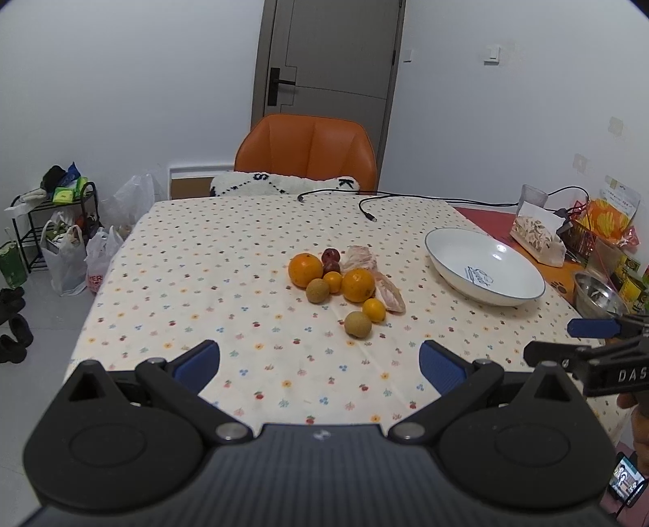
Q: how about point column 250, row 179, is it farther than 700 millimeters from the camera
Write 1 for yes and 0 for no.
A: 1
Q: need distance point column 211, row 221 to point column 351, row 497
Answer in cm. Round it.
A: roughly 52 centimeters
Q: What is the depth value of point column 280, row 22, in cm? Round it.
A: roughly 132 centimeters
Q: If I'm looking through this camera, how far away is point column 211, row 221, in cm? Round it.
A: roughly 50 centimeters
